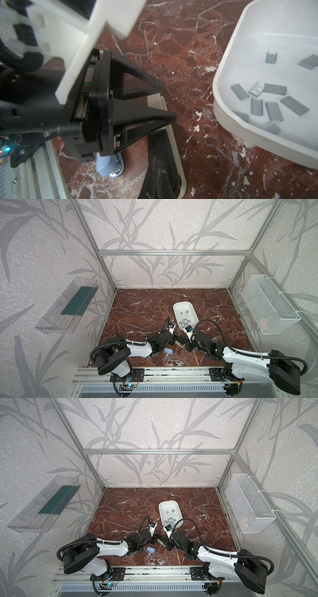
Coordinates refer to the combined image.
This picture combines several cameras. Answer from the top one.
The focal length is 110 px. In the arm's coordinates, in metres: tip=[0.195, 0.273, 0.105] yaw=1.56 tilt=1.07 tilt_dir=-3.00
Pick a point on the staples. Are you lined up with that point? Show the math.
Staples: pixel (274, 112)
Where the gripper would land if lowered straight down: (170, 170)
Error right in the picture ≈ 0.159 m
Error up in the picture ≈ 0.065 m
Picture right, in the arm's axes = (cos(yaw), sin(yaw)) = (cos(1.56), sin(1.56)) = (0.011, 1.000)
Picture up, in the arm's axes = (-sin(yaw), cos(yaw)) = (-1.000, 0.011)
Move = error right * picture right + error up * picture up = 0.159 * (0.011, 1.000) + 0.065 * (-1.000, 0.011) = (-0.063, 0.160) m
Goal = tip + move = (0.195, 0.273) + (-0.063, 0.160) = (0.132, 0.433) m
Length of the move = sqrt((-0.063)^2 + 0.160^2) = 0.172 m
Lined up (within 0.02 m)? 0.172 >= 0.02, so no
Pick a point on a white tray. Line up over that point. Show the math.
White tray: pixel (223, 110)
Where the gripper would land if lowered straight down: (170, 170)
Error right in the picture ≈ 0.074 m
Error up in the picture ≈ 0.050 m
Picture right, in the arm's axes = (cos(yaw), sin(yaw)) = (cos(1.56), sin(1.56)) = (0.011, 1.000)
Picture up, in the arm's axes = (-sin(yaw), cos(yaw)) = (-1.000, 0.011)
Move = error right * picture right + error up * picture up = 0.074 * (0.011, 1.000) + 0.050 * (-1.000, 0.011) = (-0.049, 0.075) m
Goal = tip + move = (0.195, 0.273) + (-0.049, 0.075) = (0.146, 0.348) m
Length of the move = sqrt((-0.049)^2 + 0.075^2) = 0.090 m
Lined up before the move (within 0.02 m)? 0.090 >= 0.02, so no
